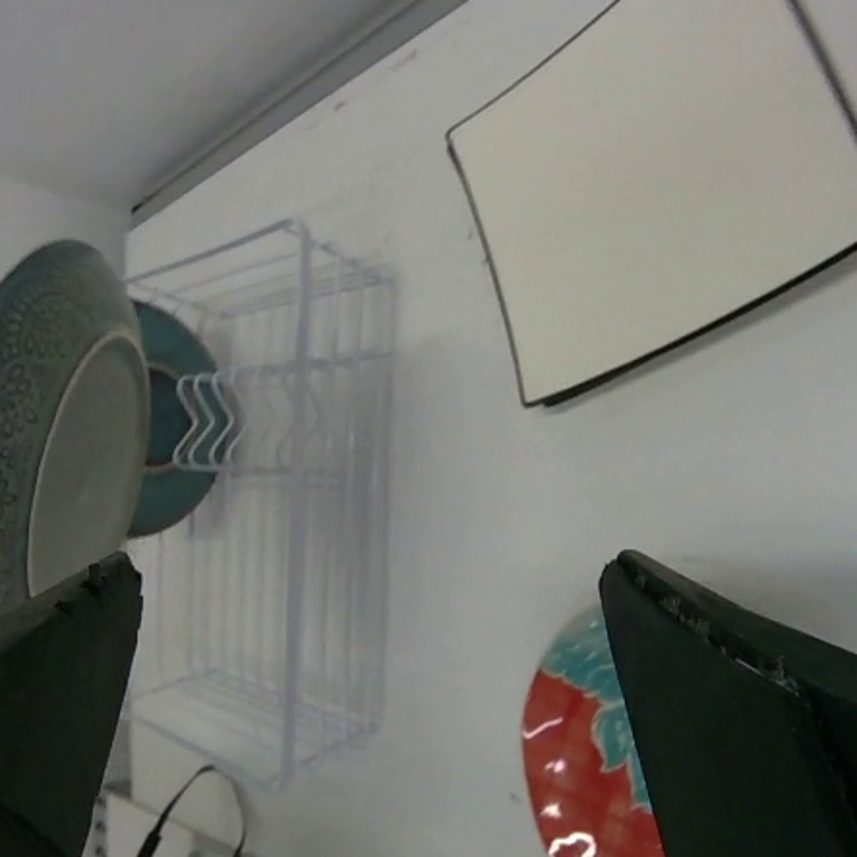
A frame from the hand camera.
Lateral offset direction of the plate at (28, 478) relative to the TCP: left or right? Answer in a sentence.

To grasp the plate at (28, 478), the jaws have to slide left.

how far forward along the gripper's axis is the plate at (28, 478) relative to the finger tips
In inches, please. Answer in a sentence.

Ignoring sideways offset, the plate at (28, 478) is ahead of the fingertips along the gripper's axis by 4.0 in.

